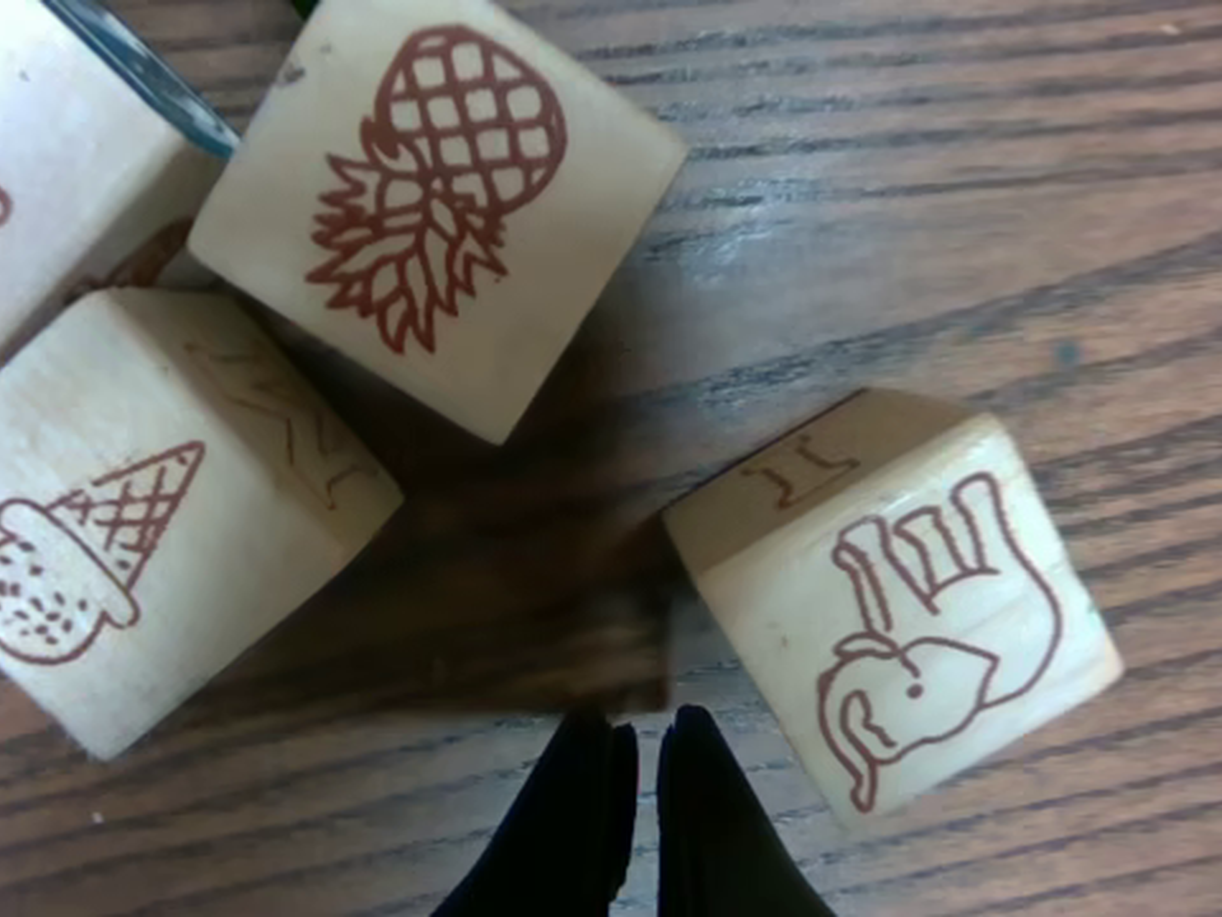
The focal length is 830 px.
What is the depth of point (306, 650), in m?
0.10
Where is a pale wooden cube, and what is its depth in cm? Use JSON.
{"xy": [143, 492], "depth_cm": 6.8}
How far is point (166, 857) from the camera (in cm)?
10.6
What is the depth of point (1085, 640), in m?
0.07
